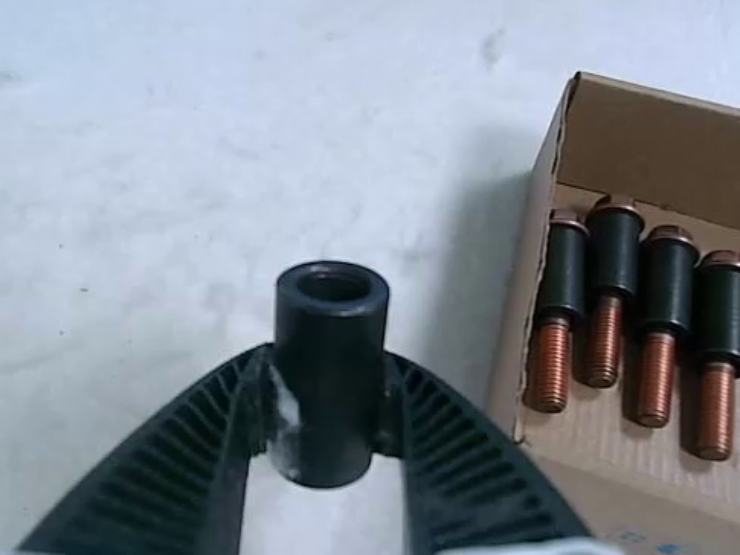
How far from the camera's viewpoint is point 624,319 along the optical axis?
0.777 feet

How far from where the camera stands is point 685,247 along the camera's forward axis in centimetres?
23.8

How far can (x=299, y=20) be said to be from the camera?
0.329 m

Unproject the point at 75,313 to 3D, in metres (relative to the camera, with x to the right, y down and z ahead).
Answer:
(-0.097, 0.012, 0.225)

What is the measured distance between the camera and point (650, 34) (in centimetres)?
34.6

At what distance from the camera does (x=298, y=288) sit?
12.6 cm

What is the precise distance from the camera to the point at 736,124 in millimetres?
236

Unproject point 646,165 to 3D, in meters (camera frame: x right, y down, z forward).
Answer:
(0.102, -0.042, 0.257)

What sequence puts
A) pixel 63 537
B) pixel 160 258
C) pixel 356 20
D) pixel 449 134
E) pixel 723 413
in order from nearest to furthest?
1. pixel 63 537
2. pixel 723 413
3. pixel 160 258
4. pixel 449 134
5. pixel 356 20

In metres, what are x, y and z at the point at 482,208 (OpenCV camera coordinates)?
(0.044, -0.027, 0.268)

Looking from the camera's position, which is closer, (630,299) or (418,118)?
(630,299)

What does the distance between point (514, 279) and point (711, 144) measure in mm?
87

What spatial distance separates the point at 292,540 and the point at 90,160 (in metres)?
0.164

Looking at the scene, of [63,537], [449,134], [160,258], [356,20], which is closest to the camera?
[63,537]

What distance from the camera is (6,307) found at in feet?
0.736

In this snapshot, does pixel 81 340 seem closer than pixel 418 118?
Yes

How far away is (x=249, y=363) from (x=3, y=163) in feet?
0.607

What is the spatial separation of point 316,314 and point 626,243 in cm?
15.6

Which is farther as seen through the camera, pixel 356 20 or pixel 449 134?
pixel 356 20

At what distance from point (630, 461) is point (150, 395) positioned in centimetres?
14.7

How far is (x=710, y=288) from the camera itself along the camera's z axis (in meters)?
0.233

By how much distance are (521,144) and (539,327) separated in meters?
0.099

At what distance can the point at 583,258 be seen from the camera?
235 millimetres
